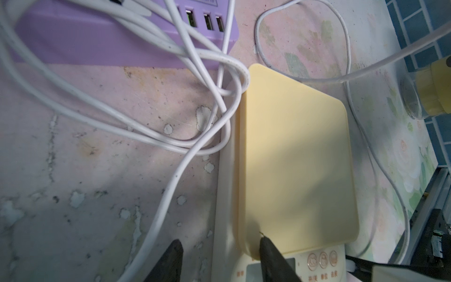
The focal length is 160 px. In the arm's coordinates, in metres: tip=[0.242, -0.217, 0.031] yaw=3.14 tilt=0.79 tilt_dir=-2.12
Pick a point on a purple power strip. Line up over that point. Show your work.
Purple power strip: at (71, 34)
Going straight down, the gripper lands at: (207, 231)
Offset right in the picture ≈ -0.081 m
Offset up in the picture ≈ 0.099 m
Picture right, in the arm's axes = (cos(yaw), sin(yaw)) = (cos(3.14), sin(3.14)) = (-1.000, 0.002)
Picture up, in the arm's axes = (-sin(yaw), cos(yaw)) = (-0.002, -1.000)
Move = offset right × picture right + offset up × picture up = -0.081 × (-1.000, 0.002) + 0.099 × (-0.002, -1.000) = (0.081, -0.099) m
New position = tip + move = (0.242, -0.217) + (0.081, -0.099) = (0.323, -0.316) m
Length of the move = √(0.081² + (-0.099)²) = 0.128 m
Already lined up (within 0.02 m)? 0.128 ≥ 0.02, so no
